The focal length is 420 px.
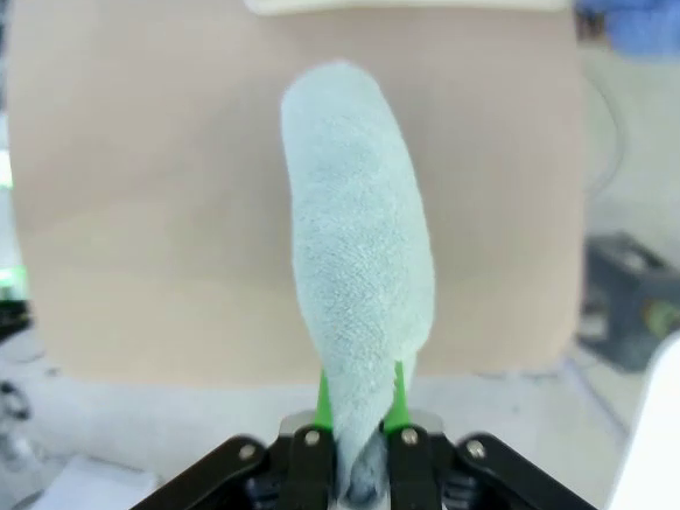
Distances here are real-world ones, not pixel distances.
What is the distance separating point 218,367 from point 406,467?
1.186 feet

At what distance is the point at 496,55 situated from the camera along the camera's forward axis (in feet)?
1.049

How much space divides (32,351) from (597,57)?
8.232 feet

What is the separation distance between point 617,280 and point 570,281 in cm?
73.6

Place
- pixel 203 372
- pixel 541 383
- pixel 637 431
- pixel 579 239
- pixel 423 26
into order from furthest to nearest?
1. pixel 541 383
2. pixel 637 431
3. pixel 203 372
4. pixel 579 239
5. pixel 423 26

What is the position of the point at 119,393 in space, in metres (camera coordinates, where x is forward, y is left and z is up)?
(1.521, 0.916, -0.561)

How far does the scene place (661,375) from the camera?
429mm

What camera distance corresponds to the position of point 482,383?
4.587 ft

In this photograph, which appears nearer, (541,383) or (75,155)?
(75,155)

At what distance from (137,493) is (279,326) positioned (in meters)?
1.643

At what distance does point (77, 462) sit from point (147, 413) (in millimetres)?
597

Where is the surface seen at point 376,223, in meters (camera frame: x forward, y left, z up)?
(0.149, -0.013, 0.011)

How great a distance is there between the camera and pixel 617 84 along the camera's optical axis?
43.66 inches

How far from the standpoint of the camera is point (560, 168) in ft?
1.112

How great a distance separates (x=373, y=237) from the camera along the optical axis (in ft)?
0.481

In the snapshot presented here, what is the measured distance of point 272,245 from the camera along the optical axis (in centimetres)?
37.8

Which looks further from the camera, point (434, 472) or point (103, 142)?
point (103, 142)

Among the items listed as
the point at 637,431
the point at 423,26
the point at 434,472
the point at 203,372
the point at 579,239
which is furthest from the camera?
the point at 637,431

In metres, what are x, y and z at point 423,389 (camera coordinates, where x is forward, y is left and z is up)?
(1.417, -0.294, -0.470)

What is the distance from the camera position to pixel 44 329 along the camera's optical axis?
425mm

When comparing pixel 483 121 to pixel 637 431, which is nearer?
pixel 483 121

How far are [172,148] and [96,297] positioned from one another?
18.5 centimetres

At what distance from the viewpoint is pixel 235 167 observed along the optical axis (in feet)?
1.190
